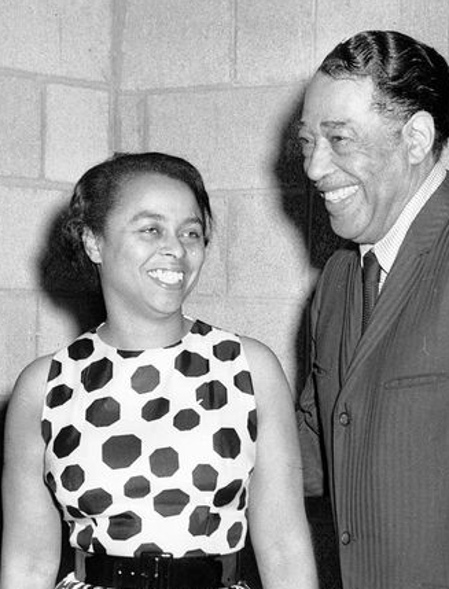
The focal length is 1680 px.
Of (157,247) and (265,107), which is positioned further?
(265,107)

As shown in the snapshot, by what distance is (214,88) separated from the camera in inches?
142

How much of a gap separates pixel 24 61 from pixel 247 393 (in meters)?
1.13

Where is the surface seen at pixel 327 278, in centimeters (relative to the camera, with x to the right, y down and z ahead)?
(18, -3, 290)

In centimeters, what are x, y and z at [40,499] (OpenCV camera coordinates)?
(-31, 34, 281)

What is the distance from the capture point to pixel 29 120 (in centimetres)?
358

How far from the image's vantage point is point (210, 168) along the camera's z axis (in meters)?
3.62

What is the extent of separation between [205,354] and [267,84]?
0.93 meters

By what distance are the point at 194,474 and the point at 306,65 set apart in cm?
110

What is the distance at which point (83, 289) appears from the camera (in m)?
3.70

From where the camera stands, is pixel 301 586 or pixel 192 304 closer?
pixel 301 586

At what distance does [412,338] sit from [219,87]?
1.21 meters

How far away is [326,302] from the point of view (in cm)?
287

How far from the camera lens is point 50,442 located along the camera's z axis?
277 cm

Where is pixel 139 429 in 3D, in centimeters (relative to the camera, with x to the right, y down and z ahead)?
(-14, 22, 272)

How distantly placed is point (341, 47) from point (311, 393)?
2.16ft

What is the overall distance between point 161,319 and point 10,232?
0.86 m

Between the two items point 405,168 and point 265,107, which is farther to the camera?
point 265,107

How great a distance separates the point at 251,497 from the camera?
2792 millimetres

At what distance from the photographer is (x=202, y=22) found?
11.9 ft

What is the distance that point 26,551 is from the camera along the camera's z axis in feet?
9.24
